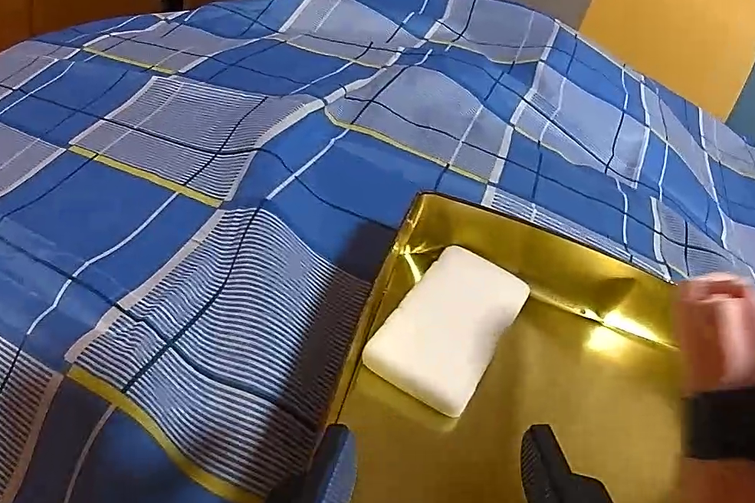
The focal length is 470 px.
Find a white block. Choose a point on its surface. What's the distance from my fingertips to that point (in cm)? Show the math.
Where the fingertips would meet: at (436, 433), depth ~ 13.1 cm
White block: at (437, 343), depth ~ 24.0 cm
Forward = object depth - fingertip depth = 24.0 - 13.1 = 10.9 cm
Right of the fingertips ~ 0.0 cm
Down from the fingertips ~ -1.8 cm
Straight-line distance = sqrt(forward**2 + right**2 + down**2) = sqrt(10.9**2 + 0.0**2 + (-1.8)**2) = 11.0 cm
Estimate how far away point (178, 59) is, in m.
0.399
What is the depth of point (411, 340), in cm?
23.8
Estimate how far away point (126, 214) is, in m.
0.256
